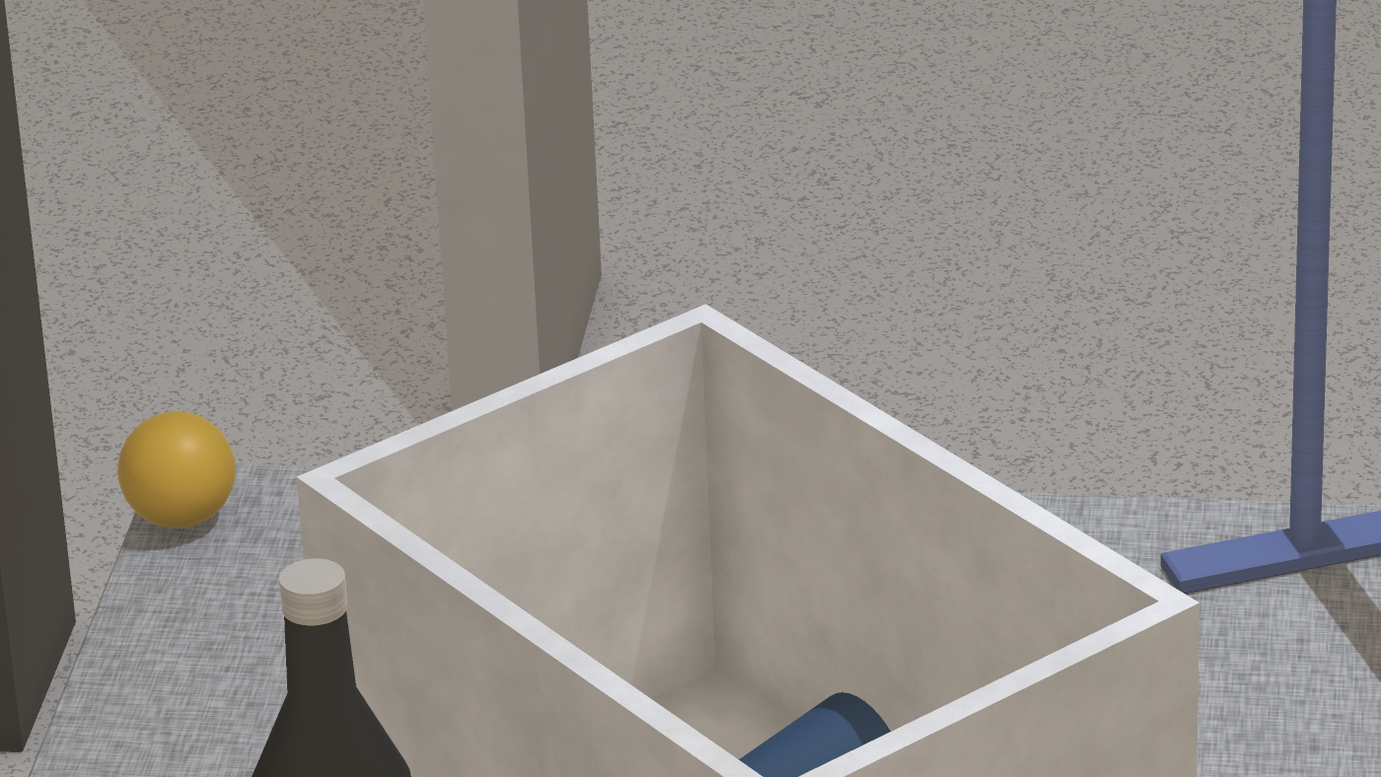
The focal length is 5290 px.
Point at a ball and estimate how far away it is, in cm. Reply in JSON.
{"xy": [176, 469], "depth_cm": 297.3}
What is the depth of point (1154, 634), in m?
2.499
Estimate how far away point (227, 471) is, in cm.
299.2
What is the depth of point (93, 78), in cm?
501.1
